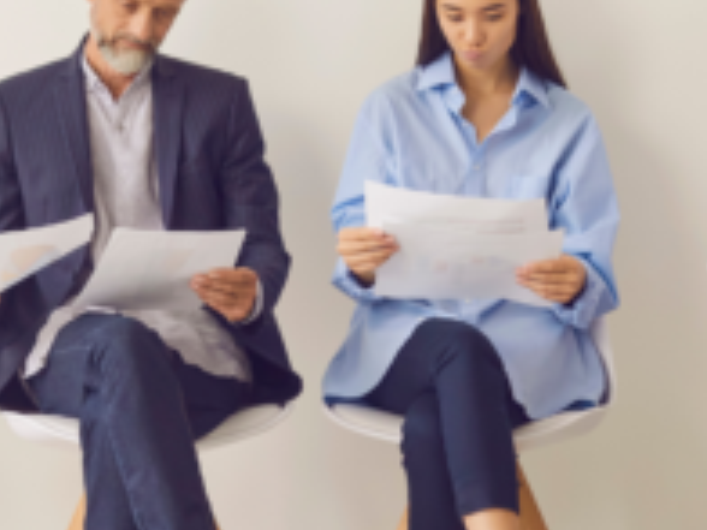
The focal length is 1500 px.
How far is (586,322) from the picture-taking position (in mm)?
2409

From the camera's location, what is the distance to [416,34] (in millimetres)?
2794

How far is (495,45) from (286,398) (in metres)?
0.67

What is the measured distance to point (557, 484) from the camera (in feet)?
9.34

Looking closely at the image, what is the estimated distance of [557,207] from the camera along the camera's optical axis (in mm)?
2505

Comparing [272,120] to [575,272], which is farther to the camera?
[272,120]

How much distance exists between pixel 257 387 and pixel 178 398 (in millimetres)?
319

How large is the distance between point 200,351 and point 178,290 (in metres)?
0.13

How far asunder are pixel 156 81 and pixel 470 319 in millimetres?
647

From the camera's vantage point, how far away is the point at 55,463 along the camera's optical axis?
279cm

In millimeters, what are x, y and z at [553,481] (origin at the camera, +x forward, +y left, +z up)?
(2844, -363, -397)

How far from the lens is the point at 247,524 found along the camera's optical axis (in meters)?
2.81

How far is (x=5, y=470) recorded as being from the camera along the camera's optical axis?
2.78 metres

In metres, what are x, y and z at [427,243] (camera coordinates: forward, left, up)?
(2.21, -0.10, 0.03)

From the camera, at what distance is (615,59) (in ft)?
9.24

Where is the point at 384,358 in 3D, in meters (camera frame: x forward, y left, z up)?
(2.39, -0.05, -0.15)

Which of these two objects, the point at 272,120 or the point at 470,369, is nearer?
the point at 470,369

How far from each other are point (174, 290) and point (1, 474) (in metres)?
0.74

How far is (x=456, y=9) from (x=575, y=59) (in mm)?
430

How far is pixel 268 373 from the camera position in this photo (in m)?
2.44
